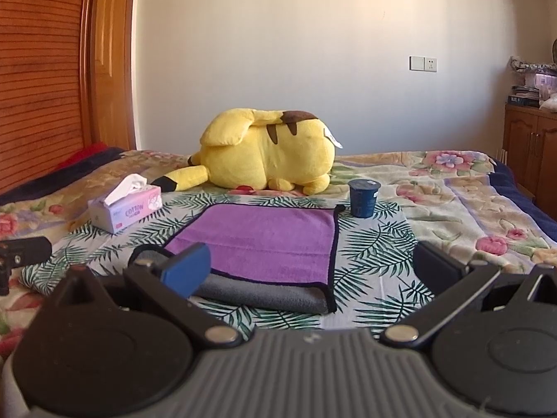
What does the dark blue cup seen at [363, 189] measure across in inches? 2.1 in.
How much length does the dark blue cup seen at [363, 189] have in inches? 3.1 in.
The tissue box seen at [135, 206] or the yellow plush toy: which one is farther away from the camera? The yellow plush toy.
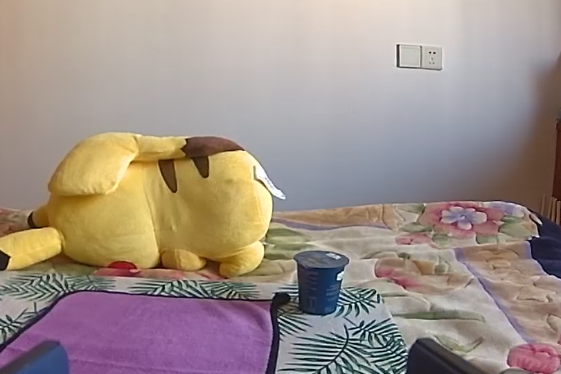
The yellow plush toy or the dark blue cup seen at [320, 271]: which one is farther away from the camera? The yellow plush toy.
